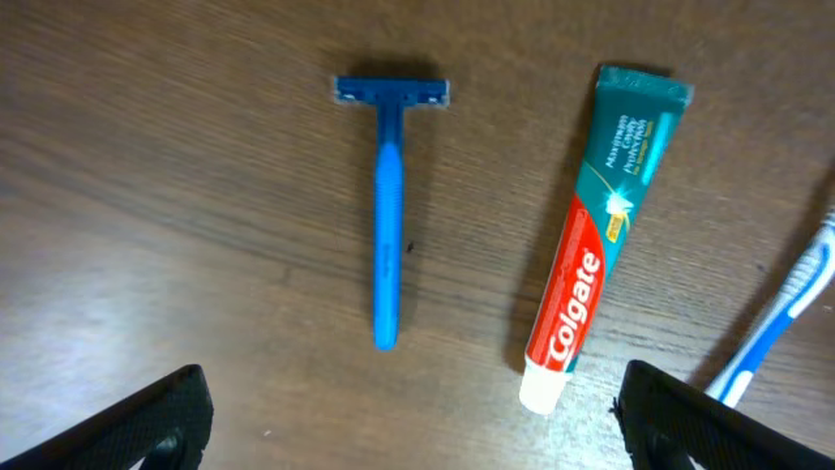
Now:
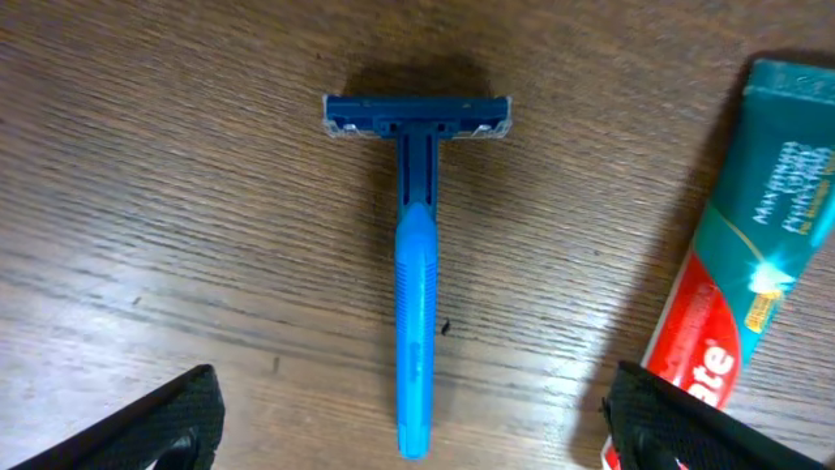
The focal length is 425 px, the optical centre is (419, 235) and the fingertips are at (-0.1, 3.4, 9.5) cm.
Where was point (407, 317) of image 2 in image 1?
[382, 225]
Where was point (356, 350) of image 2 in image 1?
[346, 264]
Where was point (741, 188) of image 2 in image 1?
[598, 146]
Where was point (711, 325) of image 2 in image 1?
[584, 238]
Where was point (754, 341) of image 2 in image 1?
[613, 249]
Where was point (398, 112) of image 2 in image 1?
[379, 86]
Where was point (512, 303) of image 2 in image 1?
[457, 230]
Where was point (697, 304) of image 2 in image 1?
[576, 225]
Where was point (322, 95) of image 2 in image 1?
[333, 77]
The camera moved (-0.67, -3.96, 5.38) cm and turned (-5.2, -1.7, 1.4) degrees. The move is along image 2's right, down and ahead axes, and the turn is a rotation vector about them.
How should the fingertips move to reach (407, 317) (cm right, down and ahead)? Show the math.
Match in image 1: (382, 225)
Lens distortion: small
Without the rotation = (382, 225) rotated by (5.2, 1.7, -1.4) degrees = (394, 187)
Shift in y = 187 - 317 = -130 px
Pixels from centre = 187 - 235 = -48 px
Depth = (focal length * move down - pixels from centre * move ahead) / shift = (425 * (-3.96) - (-48) * 5.38) / (-130) = (-1683 - (-258.24)) / (-130) = -1424.76 / (-130) = 11.0 cm
Right of the camera = (x - centre x) * depth / focal length = (407 - 419) * 11.0 / 425 = -0.3 cm
Down from the camera = (y - centre y) * depth / focal length = (317 - 235) * 11.0 / 425 = 2.1 cm
From the fingertips = (right, down, depth) - fingertips = (-0.3, 2.1, 11.0) - (-0.1, 3.4, 9.5) = (-0.2, -1.3, 1.5) cm
Between the fingers? no
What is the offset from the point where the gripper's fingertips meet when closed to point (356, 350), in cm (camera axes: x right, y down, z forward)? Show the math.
Match in image 1: (346, 264)
Lens distortion: small
Without the rotation = (346, 264) rotated by (5.2, 1.7, -1.4) degrees = (359, 227)
Shift in y = 227 - 350 = -123 px
Pixels from centre = 227 - 235 = -8 px
Depth = (focal length * move down - pixels from centre * move ahead) / shift = (425 * (-3.96) - (-8) * 5.38) / (-123) = (-1683 - (-43.04)) / (-123) = -1639.96 / (-123) = 13.3 cm
Right of the camera = (x - centre x) * depth / focal length = (356 - 419) * 13.3 / 425 = -2.0 cm
Down from the camera = (y - centre y) * depth / focal length = (350 - 235) * 13.3 / 425 = 3.6 cm
From the fingertips = (right, down, depth) - fingertips = (-2.0, 3.6, 13.3) - (-0.1, 3.4, 9.5) = (-1.9, 0.2, 3.8) cm
Between the fingers? no
